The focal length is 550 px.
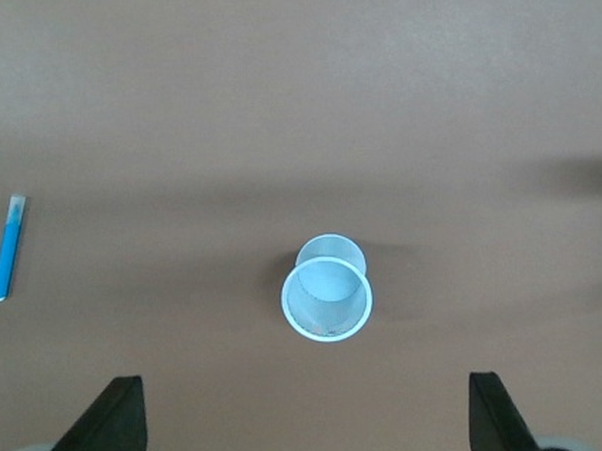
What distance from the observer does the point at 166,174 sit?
64.9 centimetres

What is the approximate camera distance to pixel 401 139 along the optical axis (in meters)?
0.609

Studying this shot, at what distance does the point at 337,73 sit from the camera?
1.968 feet

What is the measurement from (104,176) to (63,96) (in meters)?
0.101

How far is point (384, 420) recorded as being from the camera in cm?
69.0

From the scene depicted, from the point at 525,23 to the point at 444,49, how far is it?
3.60 inches

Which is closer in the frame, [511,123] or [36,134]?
[511,123]

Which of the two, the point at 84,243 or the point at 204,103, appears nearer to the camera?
the point at 204,103

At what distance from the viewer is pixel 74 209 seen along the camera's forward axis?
67.1 centimetres

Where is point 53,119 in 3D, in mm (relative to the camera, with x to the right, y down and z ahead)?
(-284, -123, 649)

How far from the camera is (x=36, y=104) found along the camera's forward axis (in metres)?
0.647

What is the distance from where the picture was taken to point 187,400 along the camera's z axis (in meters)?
0.713

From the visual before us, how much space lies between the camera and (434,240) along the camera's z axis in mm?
631

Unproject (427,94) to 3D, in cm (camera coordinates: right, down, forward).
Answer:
(14.0, -14.5, 59.4)

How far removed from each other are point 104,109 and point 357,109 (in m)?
0.288

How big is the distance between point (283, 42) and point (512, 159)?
28.7 cm

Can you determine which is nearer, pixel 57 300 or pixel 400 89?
pixel 400 89
